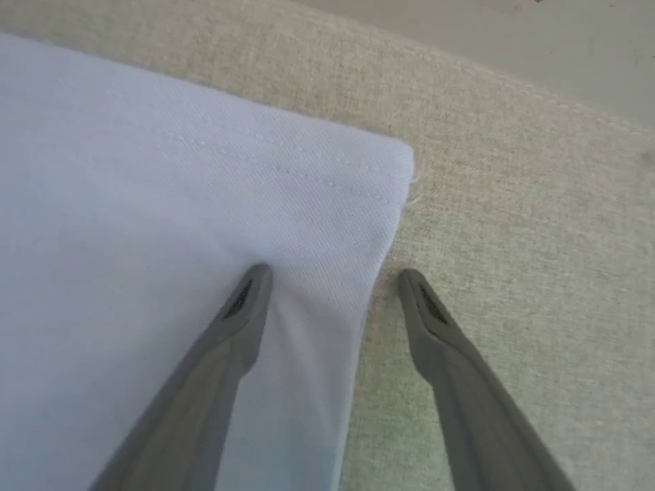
Find the depth of point <557, 198>.
a) 8.7 centimetres b) 28.4 centimetres c) 19.2 centimetres d) 12.9 centimetres
d) 12.9 centimetres
Depth estimate for point <121, 161>, please.
a) 7.9 centimetres b) 11.7 centimetres
b) 11.7 centimetres
What is the distance between the camera and point <86, 27>?
a) 5.4 centimetres b) 10.8 centimetres
b) 10.8 centimetres
